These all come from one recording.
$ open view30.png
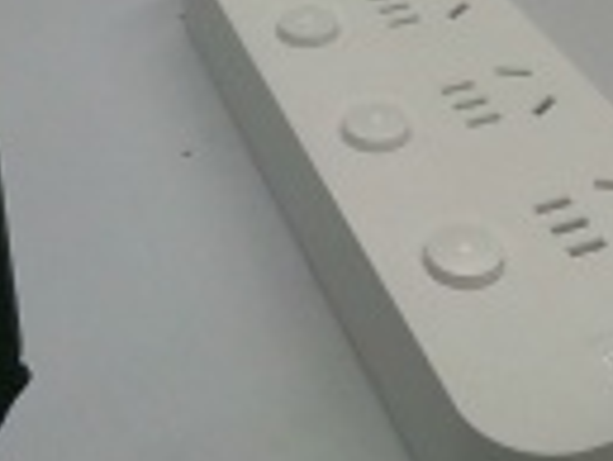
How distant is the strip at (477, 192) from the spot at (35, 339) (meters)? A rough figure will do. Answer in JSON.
{"result_m": 0.10}
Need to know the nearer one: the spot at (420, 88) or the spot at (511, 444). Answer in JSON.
{"result": "spot at (511, 444)"}
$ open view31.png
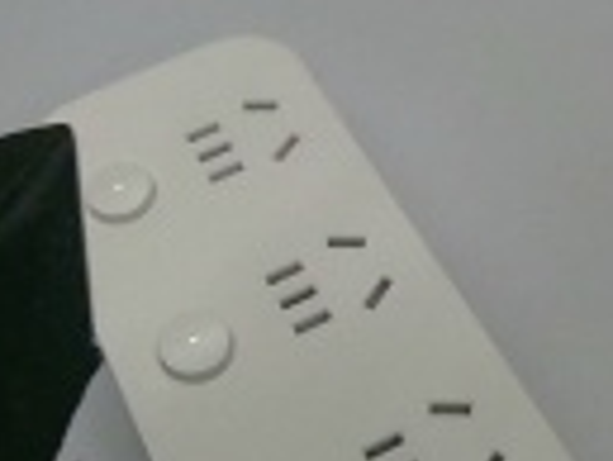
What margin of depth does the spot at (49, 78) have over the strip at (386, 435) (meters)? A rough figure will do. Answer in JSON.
{"result_m": 0.10}
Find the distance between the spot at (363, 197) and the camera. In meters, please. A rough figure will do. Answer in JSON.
{"result_m": 0.22}
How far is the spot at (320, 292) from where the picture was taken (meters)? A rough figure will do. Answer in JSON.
{"result_m": 0.21}
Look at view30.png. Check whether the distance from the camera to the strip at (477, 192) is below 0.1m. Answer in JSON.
{"result": false}
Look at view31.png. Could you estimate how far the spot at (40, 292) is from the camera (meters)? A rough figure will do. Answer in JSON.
{"result_m": 0.09}
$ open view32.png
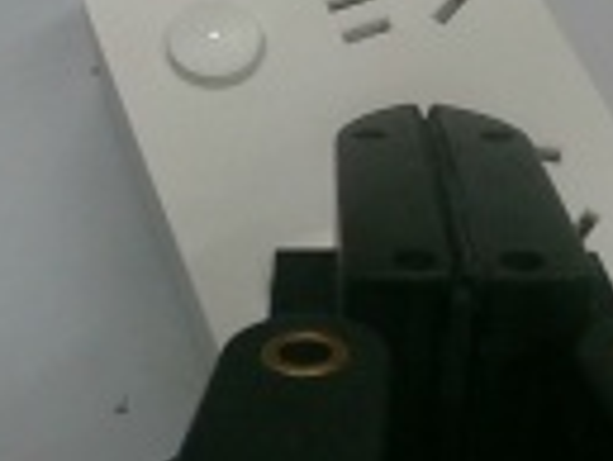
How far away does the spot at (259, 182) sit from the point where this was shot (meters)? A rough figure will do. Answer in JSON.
{"result_m": 0.15}
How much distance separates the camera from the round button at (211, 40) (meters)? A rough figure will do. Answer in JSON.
{"result_m": 0.16}
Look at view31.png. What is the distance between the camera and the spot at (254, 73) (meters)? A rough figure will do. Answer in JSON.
{"result_m": 0.24}
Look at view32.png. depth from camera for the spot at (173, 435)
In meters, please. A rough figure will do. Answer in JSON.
{"result_m": 0.17}
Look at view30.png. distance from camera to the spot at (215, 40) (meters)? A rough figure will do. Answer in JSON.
{"result_m": 0.27}
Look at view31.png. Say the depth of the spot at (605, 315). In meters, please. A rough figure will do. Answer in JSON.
{"result_m": 0.23}
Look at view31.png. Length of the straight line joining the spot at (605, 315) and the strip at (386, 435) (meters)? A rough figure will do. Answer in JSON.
{"result_m": 0.07}
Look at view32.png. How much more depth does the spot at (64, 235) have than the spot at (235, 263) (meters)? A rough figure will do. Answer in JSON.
{"result_m": 0.04}
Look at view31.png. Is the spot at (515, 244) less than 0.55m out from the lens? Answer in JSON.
{"result": true}
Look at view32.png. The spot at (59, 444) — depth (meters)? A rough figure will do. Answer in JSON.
{"result_m": 0.17}
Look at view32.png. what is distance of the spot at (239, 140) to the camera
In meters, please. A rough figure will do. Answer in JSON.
{"result_m": 0.15}
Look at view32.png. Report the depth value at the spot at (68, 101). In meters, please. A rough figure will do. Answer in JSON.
{"result_m": 0.19}
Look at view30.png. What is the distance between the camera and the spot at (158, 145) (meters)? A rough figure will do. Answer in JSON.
{"result_m": 0.27}
